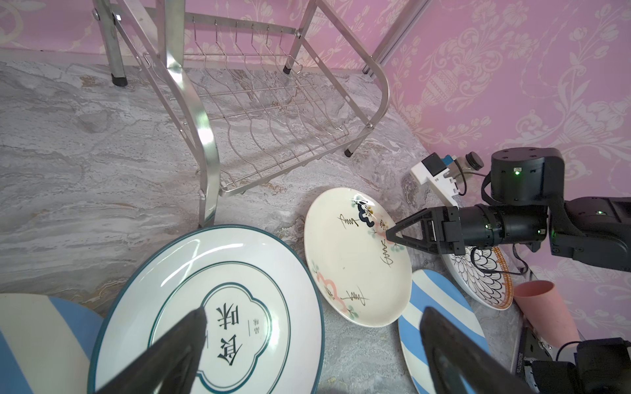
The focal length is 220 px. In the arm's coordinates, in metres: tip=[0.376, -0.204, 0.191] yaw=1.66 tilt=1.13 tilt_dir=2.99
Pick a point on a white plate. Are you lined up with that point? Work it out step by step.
White plate: pixel (360, 267)
Going straight down, the gripper lands at: (229, 342)
Gap right in the image ≈ 0.178 m
Gap up in the image ≈ 0.096 m
Image right, in the arm's axes = (cos(yaw), sin(yaw)) = (cos(1.66), sin(1.66)) = (-0.089, 0.996)
Image up, in the arm's axes = (-sin(yaw), cos(yaw)) = (-0.996, -0.089)
Move = gap right × image right + gap up × image up = 0.178 × (-0.089, 0.996) + 0.096 × (-0.996, -0.089) = (-0.111, 0.169) m
Target = tip + move = (0.376, -0.204) + (-0.111, 0.169) = (0.265, -0.035) m
Length of the move = √((-0.111)² + 0.169²) = 0.202 m
Lined up (within 0.02 m)? 0.202 ≥ 0.02, so no
